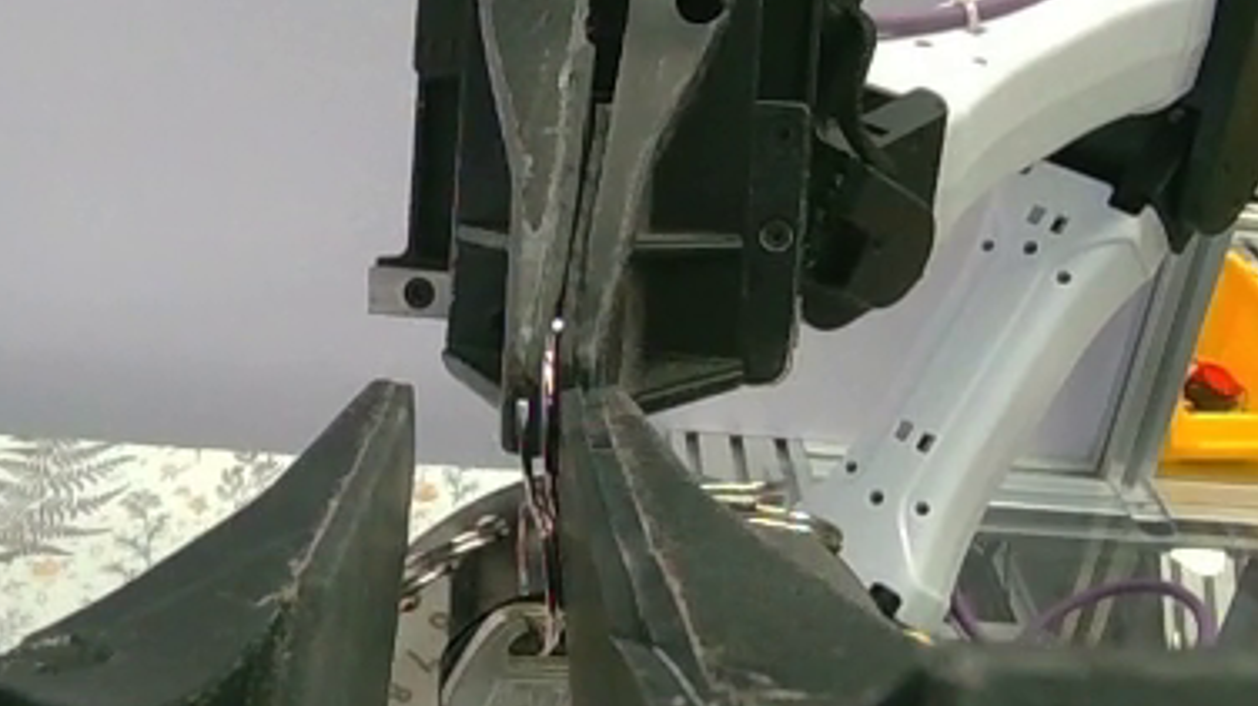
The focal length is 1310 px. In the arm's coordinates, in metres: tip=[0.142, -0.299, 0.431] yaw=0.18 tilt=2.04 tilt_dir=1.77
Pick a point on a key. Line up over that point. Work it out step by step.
Key: pixel (506, 694)
Going straight down, the gripper lands at: (473, 510)
Gap right in the picture ~ 0.004 m
Gap up in the picture ~ -0.017 m
Picture right, in the arm's axes = (cos(yaw), sin(yaw)) = (cos(0.18), sin(0.18)) = (0.984, 0.179)
Picture up, in the arm's axes = (-sin(yaw), cos(yaw)) = (-0.179, 0.984)
Move = gap right * picture right + gap up * picture up = 0.004 * (0.984, 0.179) + (-0.017) * (-0.179, 0.984) = (0.007, -0.016) m
New position = tip + move = (0.142, -0.299) + (0.007, -0.016) = (0.149, -0.315) m
Distance to move = sqrt(0.007**2 + (-0.016)**2) = 0.017 m
Lined up already (within 0.02 m)? 0.017 < 0.02, so yes
